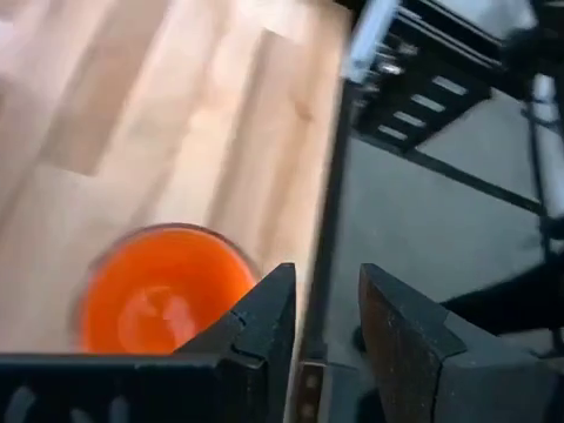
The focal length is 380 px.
(1) What's the depth to the spot at (235, 180)? Reply in plain English.
Solution: Close to 330 mm.
(2) how far away is the spot at (173, 19) from the camera in this shot
Reply in plain English.
Solution: The spot at (173, 19) sits about 361 mm away.
(3) The spot at (348, 112) — depth? Reply in plain English.
Solution: Its depth is about 406 mm.
(4) Next: the spot at (536, 60) or the spot at (447, 166), which is closer to the camera? Reply in plain English.
Solution: The closer one is the spot at (536, 60).
(5) So how far away from us is the spot at (456, 181) in this picture? Reply in plain English.
Solution: 1742 mm.
